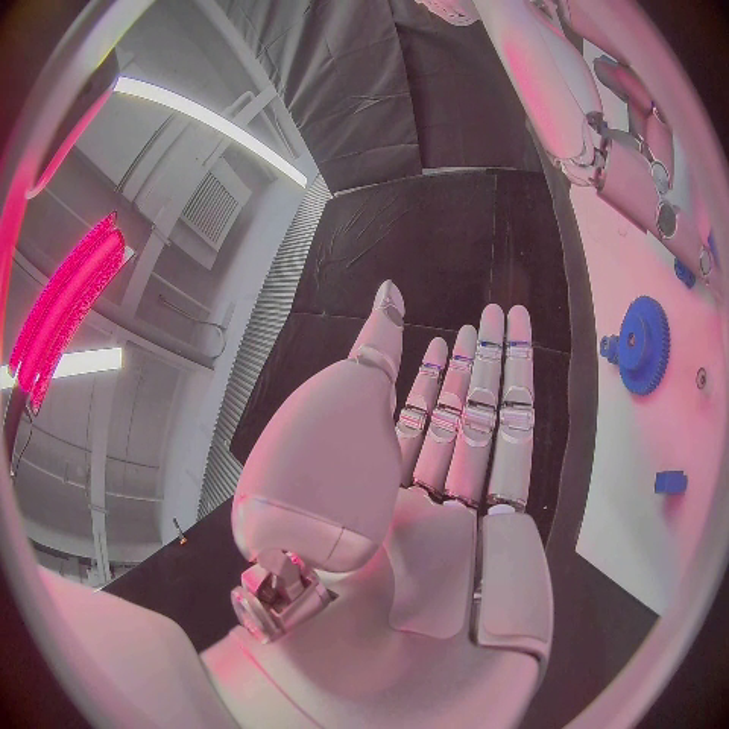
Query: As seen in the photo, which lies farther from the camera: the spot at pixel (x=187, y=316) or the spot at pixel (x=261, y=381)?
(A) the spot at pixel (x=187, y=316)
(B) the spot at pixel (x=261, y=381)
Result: A
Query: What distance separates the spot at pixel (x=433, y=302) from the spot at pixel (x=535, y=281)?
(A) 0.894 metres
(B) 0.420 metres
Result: B
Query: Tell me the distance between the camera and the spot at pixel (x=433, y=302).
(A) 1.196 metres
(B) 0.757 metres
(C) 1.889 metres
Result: B
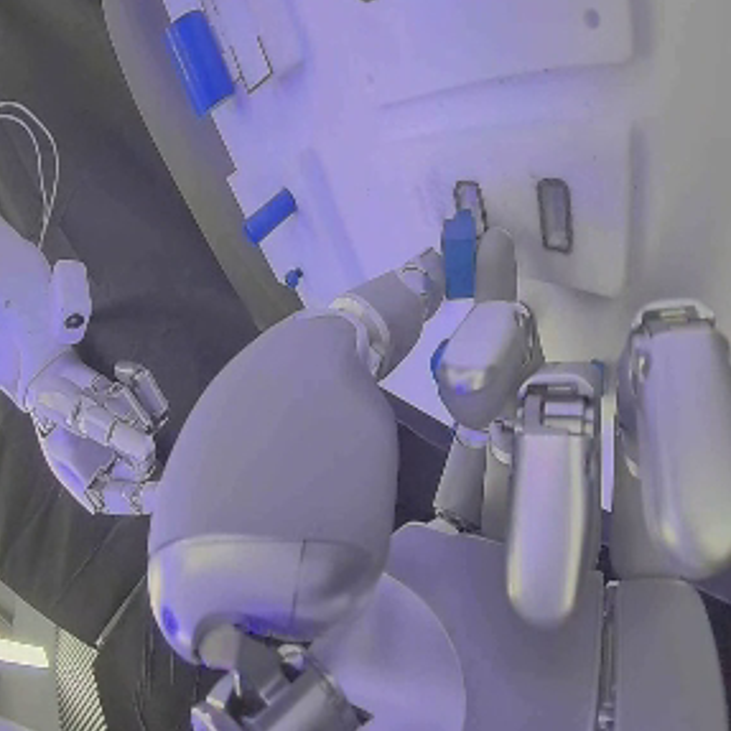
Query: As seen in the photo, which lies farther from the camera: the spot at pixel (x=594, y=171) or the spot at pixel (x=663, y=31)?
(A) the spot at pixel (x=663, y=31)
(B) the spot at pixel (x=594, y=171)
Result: B
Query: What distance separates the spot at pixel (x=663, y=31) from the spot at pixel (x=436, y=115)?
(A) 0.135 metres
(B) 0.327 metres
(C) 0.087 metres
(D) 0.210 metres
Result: C
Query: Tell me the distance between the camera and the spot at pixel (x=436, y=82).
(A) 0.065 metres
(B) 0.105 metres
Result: B
